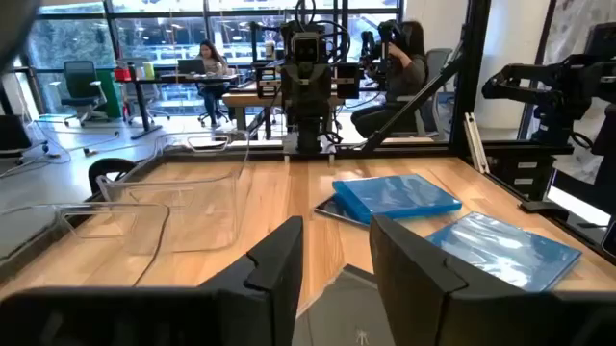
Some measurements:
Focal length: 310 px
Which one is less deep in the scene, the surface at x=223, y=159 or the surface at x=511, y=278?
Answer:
surface at x=511, y=278
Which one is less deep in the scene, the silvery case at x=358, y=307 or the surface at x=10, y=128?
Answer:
silvery case at x=358, y=307
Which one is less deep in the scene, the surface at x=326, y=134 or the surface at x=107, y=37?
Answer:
surface at x=326, y=134
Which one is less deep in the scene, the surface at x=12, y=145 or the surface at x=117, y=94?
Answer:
surface at x=12, y=145
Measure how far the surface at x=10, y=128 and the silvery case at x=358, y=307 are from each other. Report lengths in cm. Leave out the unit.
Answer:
394
